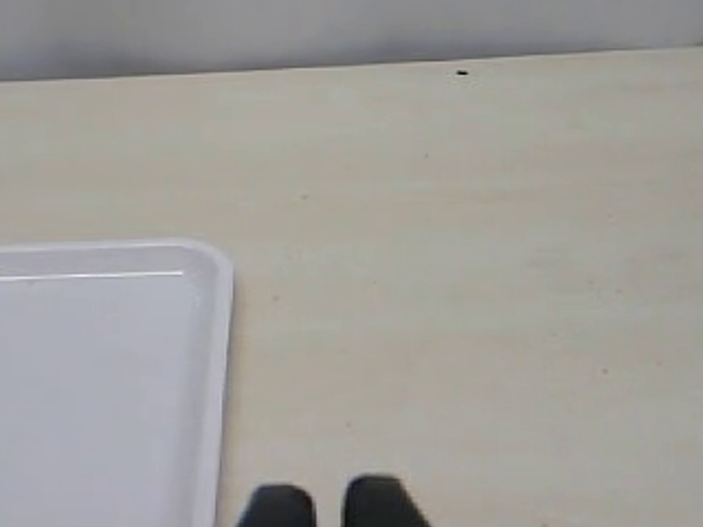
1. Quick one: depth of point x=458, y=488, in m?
0.380
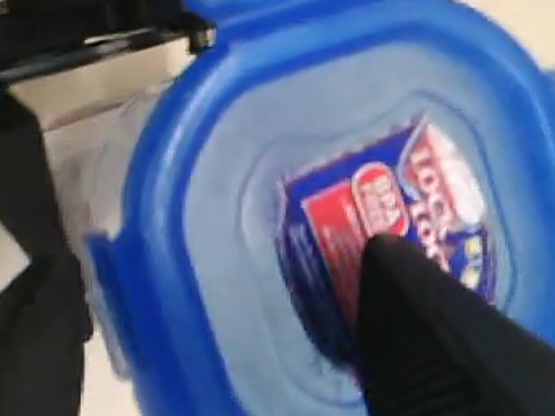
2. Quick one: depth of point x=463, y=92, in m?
0.143
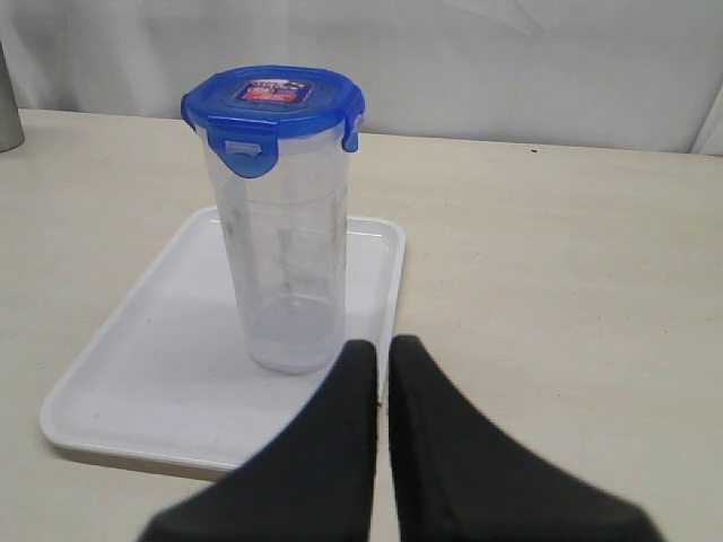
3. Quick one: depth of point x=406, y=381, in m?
0.094
